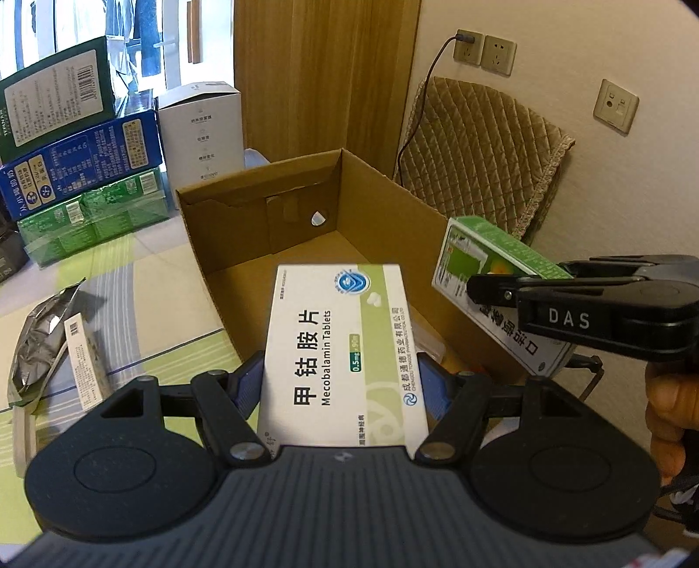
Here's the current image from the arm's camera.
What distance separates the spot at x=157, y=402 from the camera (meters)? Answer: 0.073 meters
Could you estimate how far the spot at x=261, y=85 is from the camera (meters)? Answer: 0.598 meters
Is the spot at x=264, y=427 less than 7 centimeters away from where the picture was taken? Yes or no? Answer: No
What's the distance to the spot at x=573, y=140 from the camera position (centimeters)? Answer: 47.8 centimeters
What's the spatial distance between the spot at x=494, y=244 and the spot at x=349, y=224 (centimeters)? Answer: 27.7 centimeters
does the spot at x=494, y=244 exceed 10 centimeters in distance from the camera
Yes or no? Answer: Yes
